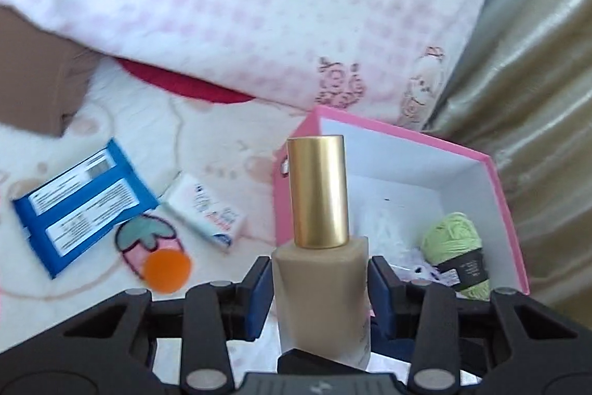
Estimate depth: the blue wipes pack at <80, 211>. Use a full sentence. The blue wipes pack at <80, 211> is at a depth of 30.6 centimetres.
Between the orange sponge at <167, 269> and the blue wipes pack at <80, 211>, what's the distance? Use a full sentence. The distance separating the orange sponge at <167, 269> and the blue wipes pack at <80, 211> is roughly 9.9 centimetres.
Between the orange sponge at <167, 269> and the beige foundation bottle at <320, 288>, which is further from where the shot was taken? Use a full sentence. As for the beige foundation bottle at <320, 288> and the orange sponge at <167, 269>, the farther away is the orange sponge.
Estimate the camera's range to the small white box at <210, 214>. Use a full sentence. The range from the camera to the small white box at <210, 214> is 37.2 centimetres.
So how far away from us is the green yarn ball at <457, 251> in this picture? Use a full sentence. The green yarn ball at <457, 251> lies at roughly 45.2 centimetres from the camera.
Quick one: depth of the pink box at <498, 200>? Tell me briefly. The depth of the pink box at <498, 200> is 48.9 centimetres.
